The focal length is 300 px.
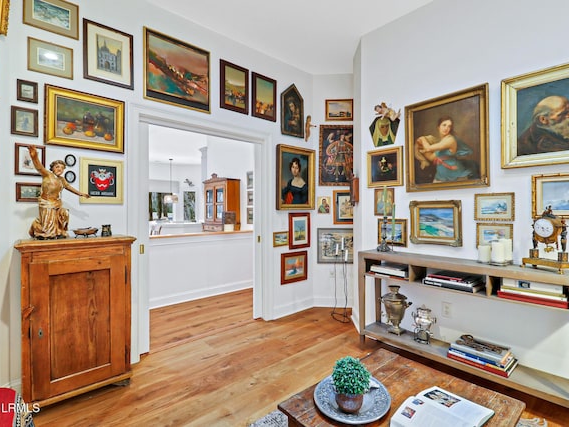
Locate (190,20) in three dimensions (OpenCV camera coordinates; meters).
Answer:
(-0.94, -1.92, 2.96)

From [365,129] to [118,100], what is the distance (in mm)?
2417

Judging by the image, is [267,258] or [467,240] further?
[267,258]

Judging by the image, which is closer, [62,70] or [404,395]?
[404,395]

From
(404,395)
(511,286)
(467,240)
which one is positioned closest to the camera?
(404,395)

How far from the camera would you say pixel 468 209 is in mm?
2516

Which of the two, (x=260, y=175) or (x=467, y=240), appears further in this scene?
(x=260, y=175)

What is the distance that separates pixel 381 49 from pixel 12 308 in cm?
389

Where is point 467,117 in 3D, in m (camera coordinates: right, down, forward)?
(1.52, -0.80, 2.49)

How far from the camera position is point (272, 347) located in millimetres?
2936

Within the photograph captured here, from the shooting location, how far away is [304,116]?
3.99 m

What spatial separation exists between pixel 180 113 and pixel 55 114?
100cm

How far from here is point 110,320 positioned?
2160 mm

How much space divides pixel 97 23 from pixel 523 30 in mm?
3302

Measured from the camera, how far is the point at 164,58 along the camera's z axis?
2.79m

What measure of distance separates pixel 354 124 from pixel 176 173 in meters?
8.35

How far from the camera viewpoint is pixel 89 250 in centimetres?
207

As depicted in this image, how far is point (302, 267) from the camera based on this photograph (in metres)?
4.02

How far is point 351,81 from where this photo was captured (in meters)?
4.07

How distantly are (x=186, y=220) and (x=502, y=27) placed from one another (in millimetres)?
9878

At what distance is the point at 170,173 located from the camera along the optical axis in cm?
1049

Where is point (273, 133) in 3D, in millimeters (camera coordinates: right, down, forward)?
(-139, -984, 3666)

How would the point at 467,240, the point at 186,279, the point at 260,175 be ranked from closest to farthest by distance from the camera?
the point at 467,240, the point at 260,175, the point at 186,279
